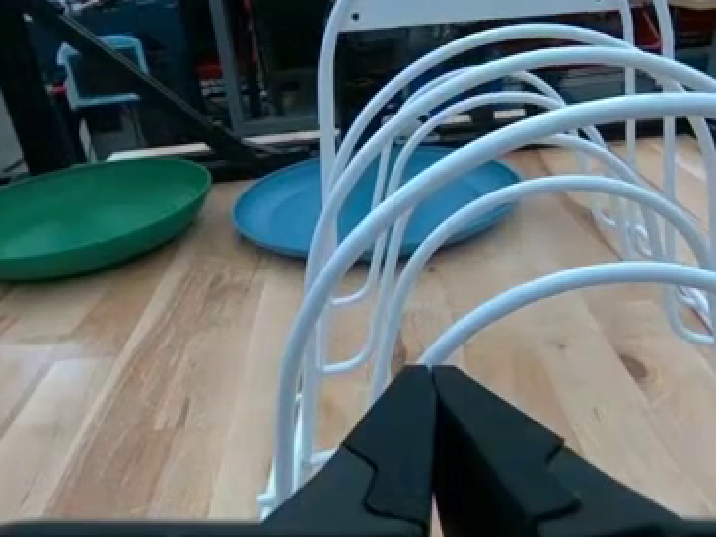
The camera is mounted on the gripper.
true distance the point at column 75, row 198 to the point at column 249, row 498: 457 mm.
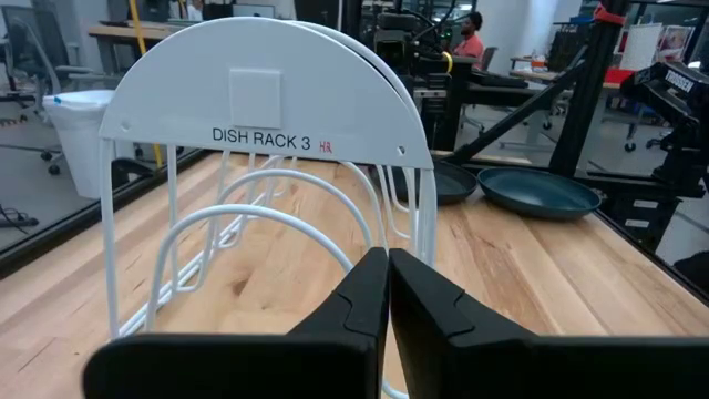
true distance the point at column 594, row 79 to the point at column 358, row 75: 669 mm.
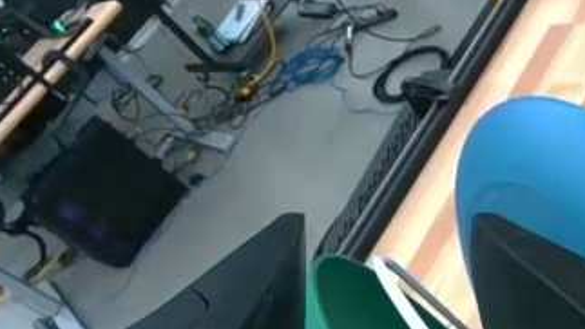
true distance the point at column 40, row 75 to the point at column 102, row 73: 559 mm.
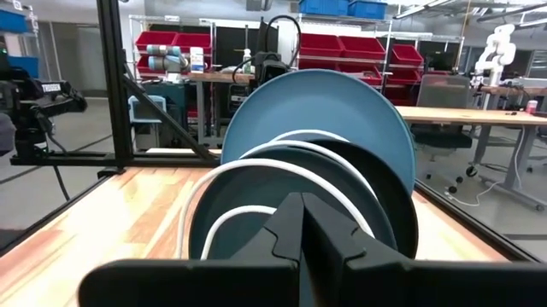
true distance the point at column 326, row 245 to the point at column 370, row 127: 303 mm.
